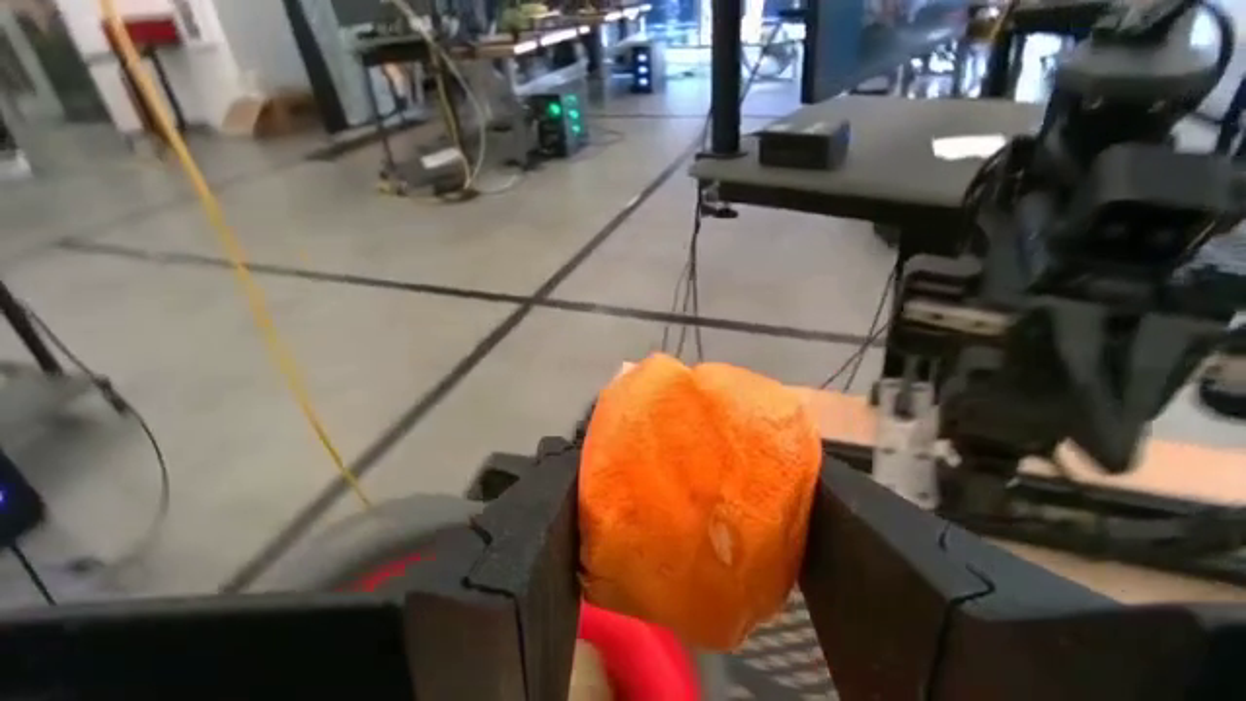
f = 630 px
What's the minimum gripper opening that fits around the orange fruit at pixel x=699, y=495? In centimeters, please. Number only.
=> 3
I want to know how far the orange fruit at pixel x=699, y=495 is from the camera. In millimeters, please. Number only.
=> 89
